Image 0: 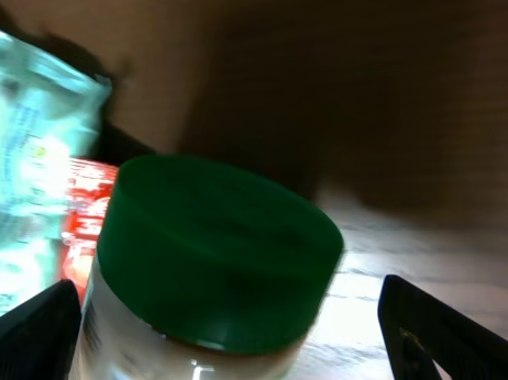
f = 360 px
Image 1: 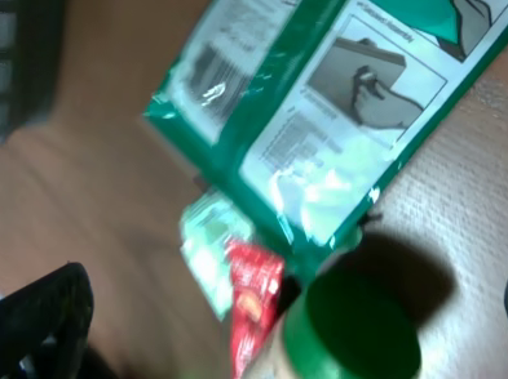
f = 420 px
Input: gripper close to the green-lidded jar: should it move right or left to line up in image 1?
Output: right
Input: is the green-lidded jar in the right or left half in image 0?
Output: left
